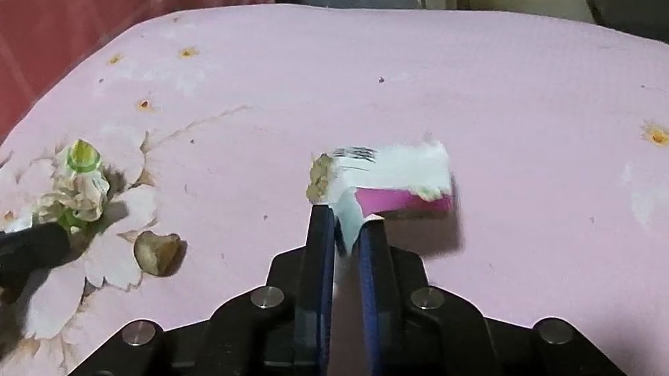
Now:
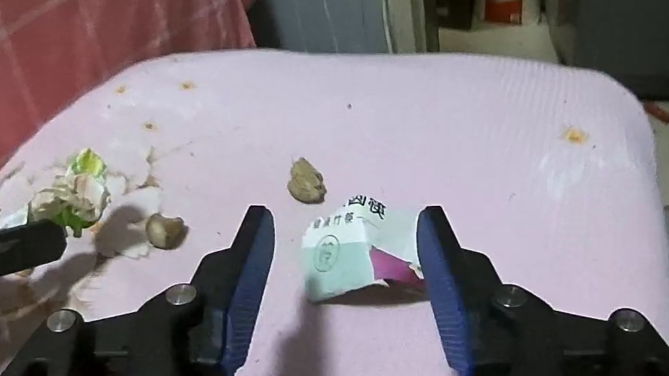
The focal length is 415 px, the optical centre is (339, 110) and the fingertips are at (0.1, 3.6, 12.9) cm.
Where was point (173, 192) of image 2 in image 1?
[170, 194]
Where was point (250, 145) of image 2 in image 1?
[262, 131]
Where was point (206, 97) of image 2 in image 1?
[210, 66]
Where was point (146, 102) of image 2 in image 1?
[142, 74]
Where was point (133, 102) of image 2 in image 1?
[128, 75]
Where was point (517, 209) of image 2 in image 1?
[599, 230]
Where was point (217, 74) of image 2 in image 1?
[224, 37]
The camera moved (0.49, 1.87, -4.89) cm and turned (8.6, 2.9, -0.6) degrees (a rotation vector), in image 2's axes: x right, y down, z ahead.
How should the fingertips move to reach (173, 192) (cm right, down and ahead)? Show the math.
Match in image 1: (170, 194)
Lens distortion: large, but it has little effect on this depth
Corrected for the turn = (170, 194) rotated by (-8.6, -2.9, 0.6) degrees = (136, 262)
Disparity in y = 262 - 192 = 70 px
Pixels from centre = 262 - 110 = 152 px
Depth = (focal length * move down - pixels from centre * move ahead) / disparity = (415 * 1.87 - 152 * (-4.89)) / 70 = (776.05 - (-743.28)) / 70 = 1519.33 / 70 = 21.7 cm
Right of the camera ~ -9.3 cm
Down from the camera ~ 4.6 cm
From the fingertips = (right, down, depth) - fingertips = (-9.3, 4.6, 21.7) - (0.1, 3.6, 12.9) = (-9.4, 1.0, 8.8) cm
Would the fingertips close on that exact spot? no
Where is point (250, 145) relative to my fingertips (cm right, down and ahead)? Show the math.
Match in image 1: (262, 131)
Lens distortion: small
Corrected for the turn = (262, 131) rotated by (-8.6, -2.9, 0.6) degrees = (238, 194)
Disparity in y = 194 - 145 = 49 px
Pixels from centre = 194 - 110 = 84 px
Depth = (focal length * move down - pixels from centre * move ahead) / disparity = (415 * 1.87 - 84 * (-4.89)) / 49 = (776.05 - (-410.76)) / 49 = 1186.81 / 49 = 24.2 cm
Right of the camera = (x - centre x) * depth / focal length = (250 - 339) * 24.2 / 415 = -5.2 cm
Down from the camera = (y - centre y) * depth / focal length = (145 - 110) * 24.2 / 415 = 2.0 cm
From the fingertips = (right, down, depth) - fingertips = (-5.2, 2.0, 24.2) - (0.1, 3.6, 12.9) = (-5.3, -1.6, 11.3) cm
Would the fingertips close on that exact spot? no
